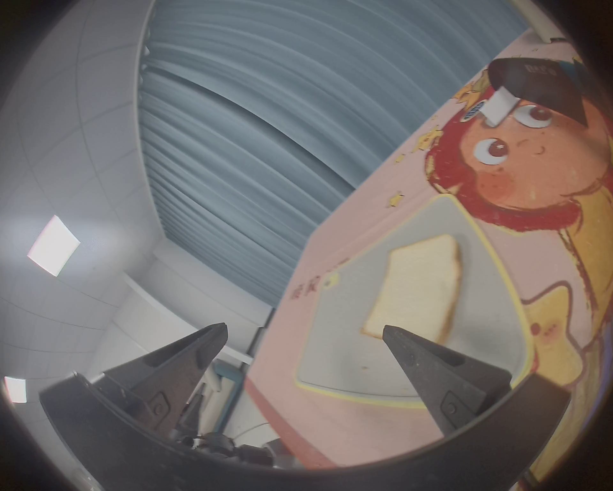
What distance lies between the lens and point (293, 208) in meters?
1.281

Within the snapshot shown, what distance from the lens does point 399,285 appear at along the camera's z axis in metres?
0.143

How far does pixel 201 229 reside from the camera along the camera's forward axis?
205.8 cm

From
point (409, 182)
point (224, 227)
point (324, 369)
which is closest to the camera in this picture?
point (324, 369)

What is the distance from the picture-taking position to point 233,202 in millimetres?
1453

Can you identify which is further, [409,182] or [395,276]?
[409,182]

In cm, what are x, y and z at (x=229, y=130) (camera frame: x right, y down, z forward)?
(-52.5, -78.0, 92.8)

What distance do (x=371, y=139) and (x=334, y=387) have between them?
3.280ft

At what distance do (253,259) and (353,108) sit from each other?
192.4cm

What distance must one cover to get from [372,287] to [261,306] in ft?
11.210

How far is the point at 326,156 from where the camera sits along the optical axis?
868 millimetres

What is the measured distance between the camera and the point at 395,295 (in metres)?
0.140

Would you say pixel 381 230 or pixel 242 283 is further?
pixel 242 283

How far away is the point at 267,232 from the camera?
5.283ft

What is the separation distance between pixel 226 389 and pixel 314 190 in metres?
3.003

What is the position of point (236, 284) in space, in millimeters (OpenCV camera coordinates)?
(-1409, 775, 3121)

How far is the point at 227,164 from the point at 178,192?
1.027m

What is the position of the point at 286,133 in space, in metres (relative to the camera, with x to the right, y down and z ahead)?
(-0.113, -0.629, 0.824)

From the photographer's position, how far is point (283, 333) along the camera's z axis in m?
0.333

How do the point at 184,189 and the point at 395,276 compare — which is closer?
the point at 395,276

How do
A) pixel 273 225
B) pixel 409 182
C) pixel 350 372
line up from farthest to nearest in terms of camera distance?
1. pixel 273 225
2. pixel 409 182
3. pixel 350 372

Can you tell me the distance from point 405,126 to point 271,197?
1.029m

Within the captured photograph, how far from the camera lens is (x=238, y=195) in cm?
136.8
